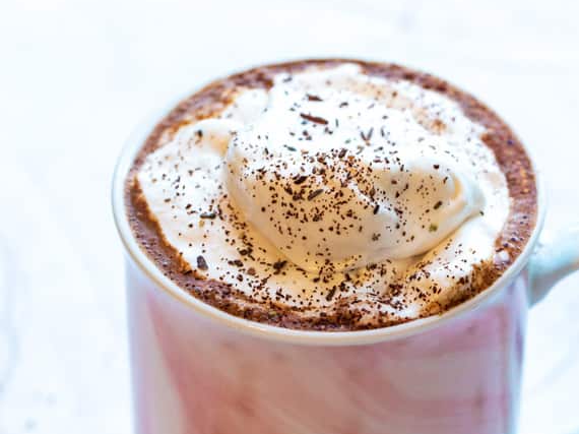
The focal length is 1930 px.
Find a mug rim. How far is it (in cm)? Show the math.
Position in the image: (278, 330)
Edges: (117, 228), (487, 303)
Apparent span = sqrt((487 - 117)**2 + (303 - 228)**2) = 378 px
Real span ~ 7.0 cm
Distance from the camera = focal length * real span / apparent span = 1930 * 7.0 / 378 = 35.7 cm
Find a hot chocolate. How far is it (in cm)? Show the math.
Position in the image: (331, 196)
Edges: (126, 190), (533, 196)
Apparent span = sqrt((533 - 126)**2 + (196 - 190)**2) = 407 px
Real span ~ 7.9 cm
Distance from the camera = focal length * real span / apparent span = 1930 * 7.9 / 407 = 37.5 cm
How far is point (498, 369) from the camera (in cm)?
38.1
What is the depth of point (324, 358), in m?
0.36
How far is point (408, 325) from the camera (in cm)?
35.5
